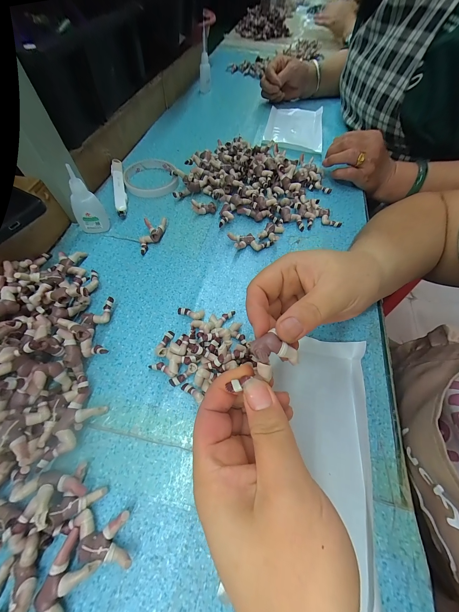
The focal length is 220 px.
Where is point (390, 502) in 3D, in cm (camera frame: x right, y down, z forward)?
(12.6, 15.4, 17.6)

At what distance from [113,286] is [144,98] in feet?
1.343

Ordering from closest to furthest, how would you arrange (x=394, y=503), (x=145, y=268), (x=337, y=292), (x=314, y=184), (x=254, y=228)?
(x=337, y=292) < (x=394, y=503) < (x=145, y=268) < (x=254, y=228) < (x=314, y=184)

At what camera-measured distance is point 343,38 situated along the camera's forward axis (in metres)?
0.816

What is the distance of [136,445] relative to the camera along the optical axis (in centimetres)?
18.6

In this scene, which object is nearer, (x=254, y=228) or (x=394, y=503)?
(x=394, y=503)

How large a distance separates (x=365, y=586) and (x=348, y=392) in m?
0.127

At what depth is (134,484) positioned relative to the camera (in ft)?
0.570

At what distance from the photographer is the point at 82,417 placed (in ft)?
0.590

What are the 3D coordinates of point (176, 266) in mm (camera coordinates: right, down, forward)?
(-67, -50, 281)

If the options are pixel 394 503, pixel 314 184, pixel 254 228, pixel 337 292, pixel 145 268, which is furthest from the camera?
pixel 314 184

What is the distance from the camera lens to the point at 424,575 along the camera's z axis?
15.7 cm

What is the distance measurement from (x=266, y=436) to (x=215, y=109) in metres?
0.685

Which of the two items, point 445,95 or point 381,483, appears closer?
point 381,483

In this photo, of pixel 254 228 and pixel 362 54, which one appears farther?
pixel 362 54

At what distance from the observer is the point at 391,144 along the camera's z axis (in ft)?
1.346

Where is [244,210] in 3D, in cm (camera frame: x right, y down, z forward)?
(2.2, -13.7, 32.3)

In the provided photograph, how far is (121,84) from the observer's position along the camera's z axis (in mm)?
345

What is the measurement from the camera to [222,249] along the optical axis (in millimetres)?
299

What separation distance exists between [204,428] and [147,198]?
1.106 ft

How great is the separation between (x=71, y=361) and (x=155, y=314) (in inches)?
3.34

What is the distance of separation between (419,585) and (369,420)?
0.102m

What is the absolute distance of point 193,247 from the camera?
0.974 ft
